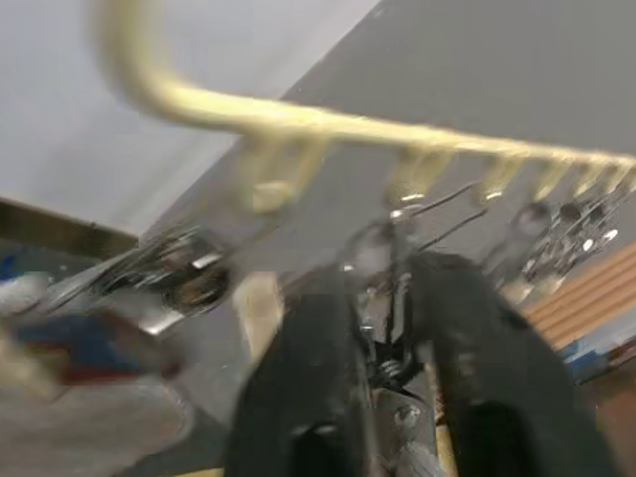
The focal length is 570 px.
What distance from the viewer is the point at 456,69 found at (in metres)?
0.795

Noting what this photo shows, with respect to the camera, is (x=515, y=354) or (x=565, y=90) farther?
(x=565, y=90)

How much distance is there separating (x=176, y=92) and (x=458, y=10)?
2.720ft

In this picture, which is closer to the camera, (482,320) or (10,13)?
(482,320)

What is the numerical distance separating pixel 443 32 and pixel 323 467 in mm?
846

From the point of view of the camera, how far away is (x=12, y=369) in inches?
5.40

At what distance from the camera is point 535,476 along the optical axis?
5.9 cm

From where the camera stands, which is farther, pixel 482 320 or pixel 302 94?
pixel 302 94

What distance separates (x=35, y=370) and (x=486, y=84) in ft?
2.407

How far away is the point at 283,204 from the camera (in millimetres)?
87

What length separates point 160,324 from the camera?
0.375 feet

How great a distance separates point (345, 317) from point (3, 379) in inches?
3.95

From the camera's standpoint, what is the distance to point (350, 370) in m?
0.075

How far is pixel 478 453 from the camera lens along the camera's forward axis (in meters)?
0.067

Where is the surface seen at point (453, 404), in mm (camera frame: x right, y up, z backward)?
(17, -21, -69)

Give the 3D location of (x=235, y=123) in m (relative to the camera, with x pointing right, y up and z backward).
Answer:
(-0.011, 0.015, -0.075)

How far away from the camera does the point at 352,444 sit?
6.7cm

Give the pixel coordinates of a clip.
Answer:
(380, 280)
